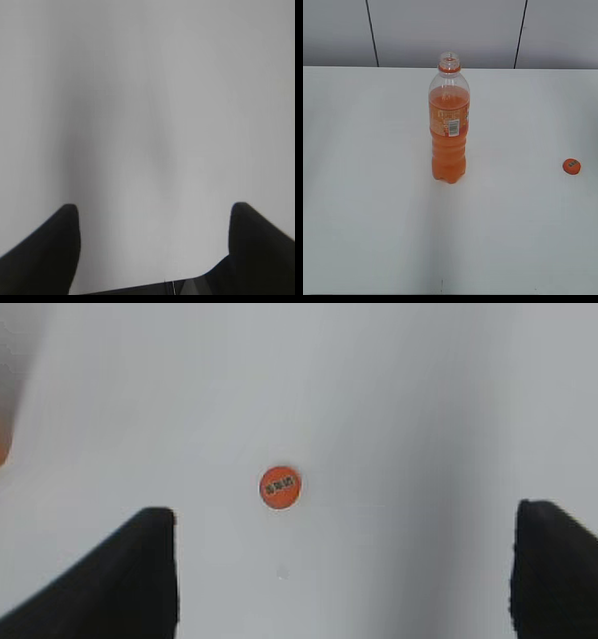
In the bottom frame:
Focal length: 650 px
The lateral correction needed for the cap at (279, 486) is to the left.
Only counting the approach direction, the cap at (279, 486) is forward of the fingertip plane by 30.3 cm.
